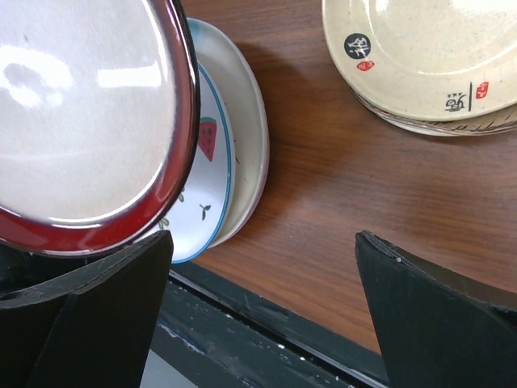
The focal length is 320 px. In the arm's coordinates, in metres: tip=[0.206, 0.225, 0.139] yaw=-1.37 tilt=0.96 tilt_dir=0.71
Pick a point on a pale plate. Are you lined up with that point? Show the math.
Pale plate: pixel (220, 56)
Spot straight below the gripper: (353, 211)
Gap right in the picture ≈ -0.085 m
Gap up in the picture ≈ 0.119 m
Picture right, in the arm's axes = (cos(yaw), sin(yaw)) = (cos(-1.37), sin(-1.37)) = (0.199, -0.980)
Picture up, in the arm's axes = (-sin(yaw), cos(yaw)) = (0.980, 0.199)
Move = gap right × picture right + gap up × picture up = -0.085 × (0.199, -0.980) + 0.119 × (0.980, 0.199) = (0.100, 0.107) m
New position = tip + move = (0.206, 0.225) + (0.100, 0.107) = (0.306, 0.332) m
Distance to move = √(0.100² + 0.107²) = 0.146 m
Lined up (within 0.02 m)? 0.146 ≥ 0.02, so no
